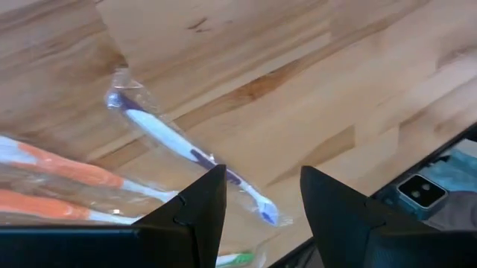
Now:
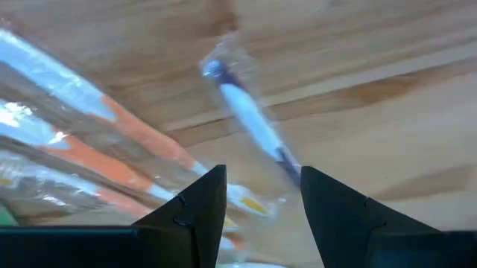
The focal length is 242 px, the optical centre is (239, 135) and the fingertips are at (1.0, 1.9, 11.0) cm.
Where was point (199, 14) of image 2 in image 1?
[91, 59]
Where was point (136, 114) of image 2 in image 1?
[56, 153]
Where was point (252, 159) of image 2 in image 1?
[174, 166]
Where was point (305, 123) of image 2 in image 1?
[208, 126]
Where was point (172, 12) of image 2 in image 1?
[67, 62]
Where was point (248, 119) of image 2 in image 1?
[159, 134]
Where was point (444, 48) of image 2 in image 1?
[295, 47]
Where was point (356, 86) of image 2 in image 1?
[239, 88]
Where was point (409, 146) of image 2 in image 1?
[301, 124]
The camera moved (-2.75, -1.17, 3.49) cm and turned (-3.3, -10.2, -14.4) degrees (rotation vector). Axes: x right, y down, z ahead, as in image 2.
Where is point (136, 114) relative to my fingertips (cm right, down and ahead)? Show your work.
Match in image 1: (56, 153)
Lens distortion: small
With the camera's turn undone = (56, 153) rotated by (3.3, 10.2, 14.4) degrees = (118, 102)
Parallax in x = 118 − 136 = -18 px
Pixels from centre = 118 − 239 = -121 px
Depth = (focal length × move right − pixels from centre × move ahead) ÷ parallax = (242 × (-2.75) − (-121) × 3.49) ÷ (-18) = (-665.5 − (-422.29)) ÷ (-18) = -243.21 ÷ (-18) = 13.5 cm
Right of the camera = (x − centre x) × depth ÷ focal length = (136 − 239) × 13.5 ÷ 242 = -5.7 cm
Down from the camera = (y − centre y) × depth ÷ focal length = (114 − 135) × 13.5 ÷ 242 = -1.2 cm
From the fingertips = (right, down, depth) − fingertips = (-5.7, -1.2, 13.5) − (1.0, 1.9, 11.0) = (-6.7, -3.1, 2.5) cm
If I closed now, would that point be between the fingertips? no
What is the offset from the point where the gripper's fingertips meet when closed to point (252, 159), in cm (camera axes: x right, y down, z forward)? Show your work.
Match in image 1: (174, 166)
Lens distortion: small
With the camera's turn undone = (174, 166) rotated by (3.3, 10.2, 14.4) degrees = (215, 140)
Parallax in x = 215 − 252 = -37 px
Pixels from centre = 215 − 239 = -24 px
Depth = (focal length × move right − pixels from centre × move ahead) ÷ parallax = (242 × (-2.75) − (-24) × 3.49) ÷ (-37) = (-665.5 − (-83.76)) ÷ (-37) = -581.74 ÷ (-37) = 15.7 cm
Right of the camera = (x − centre x) × depth ÷ focal length = (252 − 239) × 15.7 ÷ 242 = 0.8 cm
Down from the camera = (y − centre y) × depth ÷ focal length = (159 − 135) × 15.7 ÷ 242 = 1.6 cm
From the fingertips = (right, down, depth) − fingertips = (0.8, 1.6, 15.7) − (1.0, 1.9, 11.0) = (-0.2, -0.3, 4.7) cm
If I closed now, would that point be between the fingertips? no
